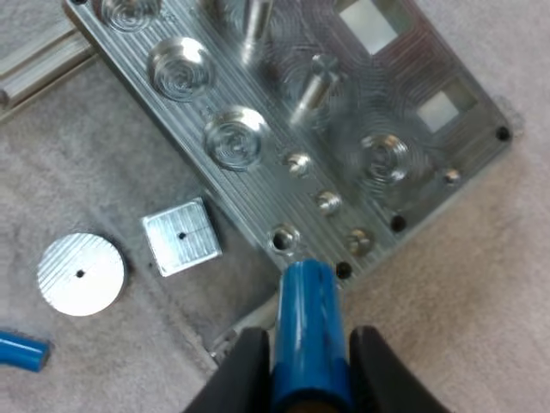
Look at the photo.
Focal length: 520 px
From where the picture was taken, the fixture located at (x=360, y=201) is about 32.2 centimetres away.
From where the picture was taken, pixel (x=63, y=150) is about 35.1 centimetres away.
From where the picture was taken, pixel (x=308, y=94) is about 31.1 centimetres away.
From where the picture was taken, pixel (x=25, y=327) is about 33.6 centimetres away.
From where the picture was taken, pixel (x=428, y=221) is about 33.1 centimetres away.
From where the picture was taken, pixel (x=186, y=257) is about 32.9 centimetres away.
